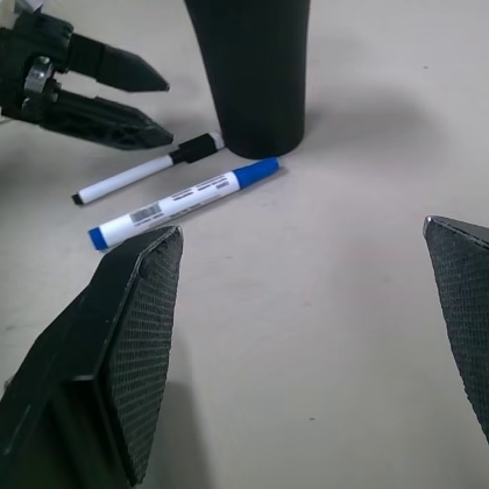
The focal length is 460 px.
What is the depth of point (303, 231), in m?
0.26
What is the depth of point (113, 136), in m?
0.30
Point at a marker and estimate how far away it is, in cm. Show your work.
Position in the image: (107, 235)
Endpoints: (92, 242), (276, 160)
Size in the image = sqrt((276 - 92)^2 + (242 - 160)^2) = 201 px
True size: about 12.4 cm
Depth = focal length * true size / size in the image = 460 * 12.4 / 201 = 28.4 cm
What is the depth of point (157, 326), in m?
0.08
